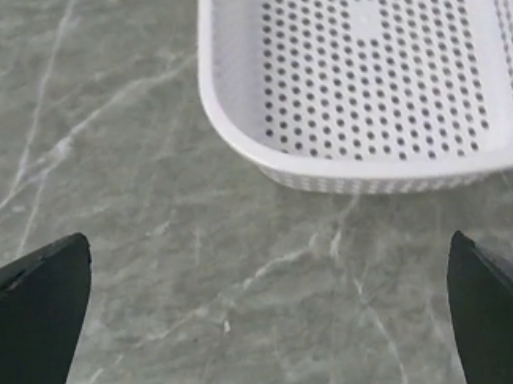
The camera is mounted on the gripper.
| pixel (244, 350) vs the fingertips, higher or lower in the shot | Lower |
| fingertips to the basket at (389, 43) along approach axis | 31.5 cm |
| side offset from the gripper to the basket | Right 8.3 cm |
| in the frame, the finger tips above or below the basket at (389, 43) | Below |
